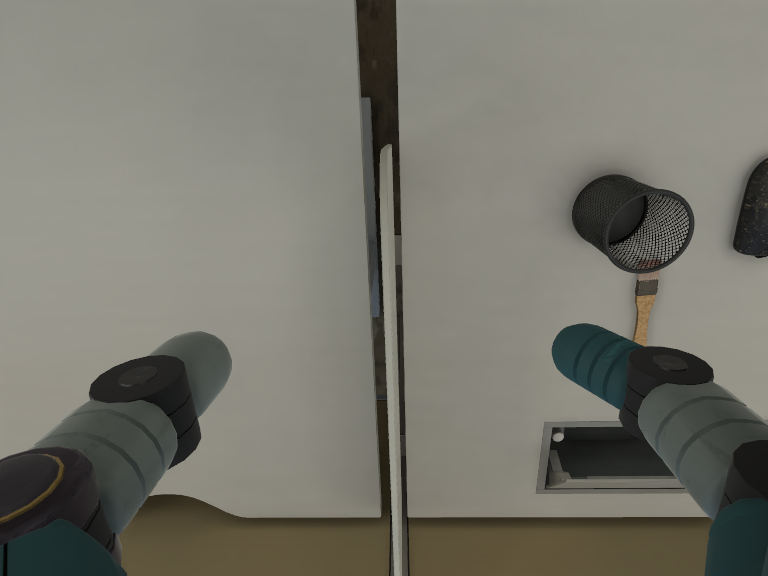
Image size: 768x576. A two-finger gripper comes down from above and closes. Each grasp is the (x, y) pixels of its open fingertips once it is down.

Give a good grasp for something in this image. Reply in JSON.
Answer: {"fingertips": [[602, 268], [618, 246]]}

